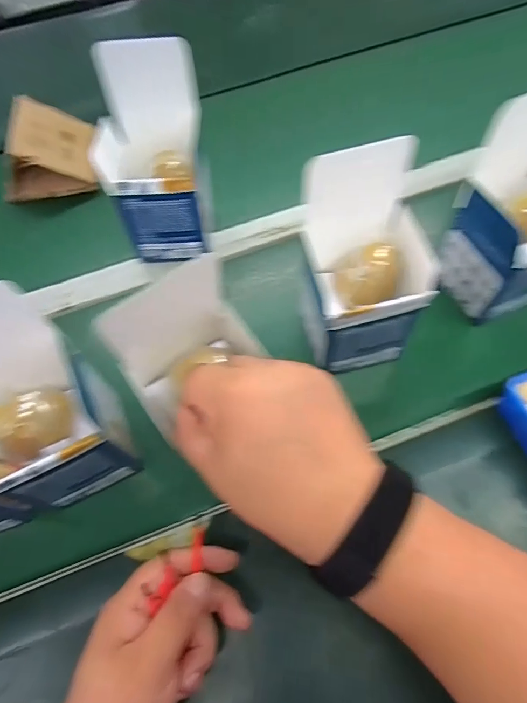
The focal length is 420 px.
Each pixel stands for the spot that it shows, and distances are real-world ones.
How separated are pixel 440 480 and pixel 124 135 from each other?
0.45 m

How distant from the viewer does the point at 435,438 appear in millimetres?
394

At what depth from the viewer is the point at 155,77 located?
39.1 centimetres

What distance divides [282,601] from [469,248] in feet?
1.15

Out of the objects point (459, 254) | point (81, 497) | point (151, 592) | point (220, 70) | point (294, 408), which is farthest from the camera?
point (220, 70)

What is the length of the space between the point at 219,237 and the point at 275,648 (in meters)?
0.41

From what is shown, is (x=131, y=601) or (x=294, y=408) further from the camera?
(x=131, y=601)

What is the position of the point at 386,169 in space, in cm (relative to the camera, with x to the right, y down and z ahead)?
(9.4, -13.9, 32.4)

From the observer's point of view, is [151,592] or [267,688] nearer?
[151,592]

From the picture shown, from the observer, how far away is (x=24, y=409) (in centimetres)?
30.3

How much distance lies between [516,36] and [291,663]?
0.96 metres

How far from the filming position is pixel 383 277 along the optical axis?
35.2 centimetres

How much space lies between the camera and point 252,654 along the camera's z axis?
1.055 ft

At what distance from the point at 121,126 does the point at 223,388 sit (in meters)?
0.35

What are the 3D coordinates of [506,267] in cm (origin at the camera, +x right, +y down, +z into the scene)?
(20.6, -7.1, 35.8)

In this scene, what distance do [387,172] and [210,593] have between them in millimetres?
331

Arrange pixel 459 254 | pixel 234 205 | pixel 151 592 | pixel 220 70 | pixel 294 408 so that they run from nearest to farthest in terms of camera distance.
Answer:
pixel 294 408 → pixel 151 592 → pixel 459 254 → pixel 220 70 → pixel 234 205

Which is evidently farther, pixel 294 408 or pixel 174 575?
pixel 174 575

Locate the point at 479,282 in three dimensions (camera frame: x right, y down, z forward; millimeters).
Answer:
(200, -64, 392)

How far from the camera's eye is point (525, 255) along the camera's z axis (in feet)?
1.14

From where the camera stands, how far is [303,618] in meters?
0.34

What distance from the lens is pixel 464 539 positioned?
0.667 ft

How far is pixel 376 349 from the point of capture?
388mm
